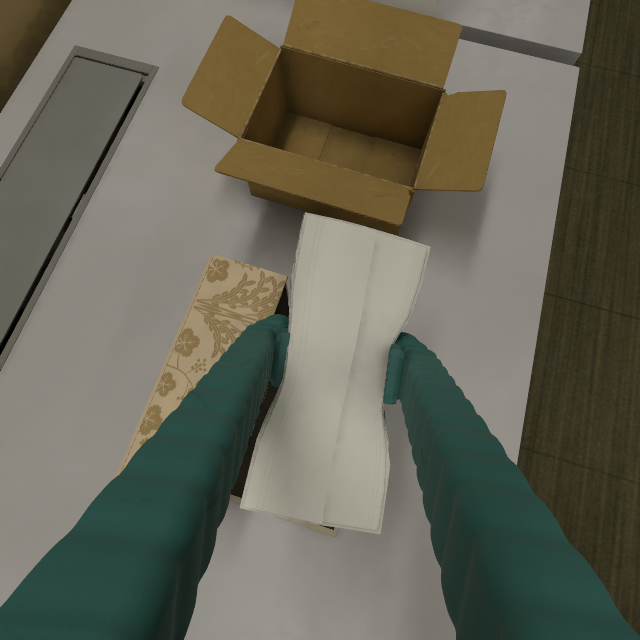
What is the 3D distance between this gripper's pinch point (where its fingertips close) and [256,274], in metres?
0.14

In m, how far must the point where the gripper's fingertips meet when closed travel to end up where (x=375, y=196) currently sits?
0.20

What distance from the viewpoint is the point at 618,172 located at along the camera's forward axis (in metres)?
1.47

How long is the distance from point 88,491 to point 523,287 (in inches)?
22.90

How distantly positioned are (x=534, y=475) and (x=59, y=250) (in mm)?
1274

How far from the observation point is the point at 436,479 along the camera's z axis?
137mm

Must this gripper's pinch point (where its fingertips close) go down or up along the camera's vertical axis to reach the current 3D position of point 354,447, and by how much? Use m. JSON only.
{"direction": "down", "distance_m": 0.055}

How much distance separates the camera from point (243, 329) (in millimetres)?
385

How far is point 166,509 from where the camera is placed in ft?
0.27

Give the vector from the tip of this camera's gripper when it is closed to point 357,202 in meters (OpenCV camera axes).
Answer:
(0.025, -0.146, 0.113)

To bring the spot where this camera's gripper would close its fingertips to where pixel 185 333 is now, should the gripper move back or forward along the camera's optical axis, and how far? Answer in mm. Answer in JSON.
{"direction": "forward", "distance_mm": 82}

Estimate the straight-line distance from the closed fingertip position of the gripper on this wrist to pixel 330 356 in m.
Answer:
0.03

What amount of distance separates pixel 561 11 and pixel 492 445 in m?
0.83

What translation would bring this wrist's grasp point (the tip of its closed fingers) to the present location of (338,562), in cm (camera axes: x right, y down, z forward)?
(0.7, 23.6, 14.3)

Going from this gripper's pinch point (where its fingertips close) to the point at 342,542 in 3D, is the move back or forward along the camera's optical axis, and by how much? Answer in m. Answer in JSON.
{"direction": "forward", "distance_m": 0.148}

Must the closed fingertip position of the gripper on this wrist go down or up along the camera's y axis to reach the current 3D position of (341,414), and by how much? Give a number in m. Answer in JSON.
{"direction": "down", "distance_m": 0.034}

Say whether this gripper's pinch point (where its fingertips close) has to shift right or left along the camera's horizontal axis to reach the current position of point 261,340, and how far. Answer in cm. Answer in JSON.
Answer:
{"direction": "left", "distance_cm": 4.8}

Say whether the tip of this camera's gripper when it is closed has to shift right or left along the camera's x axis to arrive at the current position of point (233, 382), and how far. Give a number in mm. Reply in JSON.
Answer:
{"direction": "left", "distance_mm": 47}

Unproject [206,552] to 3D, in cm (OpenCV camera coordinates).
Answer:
(-2.8, 5.8, 10.2)

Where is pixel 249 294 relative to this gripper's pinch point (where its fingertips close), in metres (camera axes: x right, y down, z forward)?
(-0.081, -0.052, 0.093)
